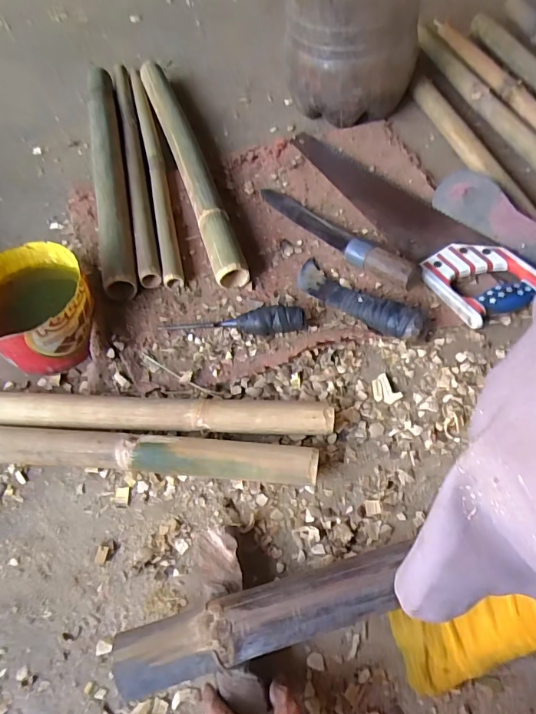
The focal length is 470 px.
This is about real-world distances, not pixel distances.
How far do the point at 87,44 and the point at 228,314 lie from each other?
3.214ft

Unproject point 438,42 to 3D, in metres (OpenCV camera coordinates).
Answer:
(0.349, -0.645, 0.965)

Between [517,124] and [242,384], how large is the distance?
652 millimetres

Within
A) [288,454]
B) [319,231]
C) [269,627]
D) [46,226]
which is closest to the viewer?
[269,627]

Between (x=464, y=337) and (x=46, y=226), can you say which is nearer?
(x=464, y=337)

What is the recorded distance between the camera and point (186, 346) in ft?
2.099

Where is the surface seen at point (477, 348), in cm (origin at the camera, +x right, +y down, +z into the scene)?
(27.2, -1.1, 61.1)

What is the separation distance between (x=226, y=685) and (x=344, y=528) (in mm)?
183

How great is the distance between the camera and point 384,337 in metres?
0.621

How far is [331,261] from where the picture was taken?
2.302ft

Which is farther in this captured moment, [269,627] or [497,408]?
[269,627]

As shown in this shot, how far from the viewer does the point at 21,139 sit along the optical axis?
928 mm

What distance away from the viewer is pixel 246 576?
1.609 feet

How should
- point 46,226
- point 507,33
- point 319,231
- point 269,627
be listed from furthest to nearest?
point 507,33, point 46,226, point 319,231, point 269,627

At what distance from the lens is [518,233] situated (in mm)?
651

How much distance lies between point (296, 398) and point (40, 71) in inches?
38.77

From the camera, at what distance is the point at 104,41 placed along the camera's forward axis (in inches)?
47.27

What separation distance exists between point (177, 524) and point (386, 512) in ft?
0.750

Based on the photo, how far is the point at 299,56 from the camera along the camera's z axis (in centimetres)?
79.5

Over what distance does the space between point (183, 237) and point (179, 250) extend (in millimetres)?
37

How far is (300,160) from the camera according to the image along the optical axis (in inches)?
32.22

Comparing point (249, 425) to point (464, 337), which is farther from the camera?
point (464, 337)

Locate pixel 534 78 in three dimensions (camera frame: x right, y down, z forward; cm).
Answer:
(47.6, -49.8, 84.2)
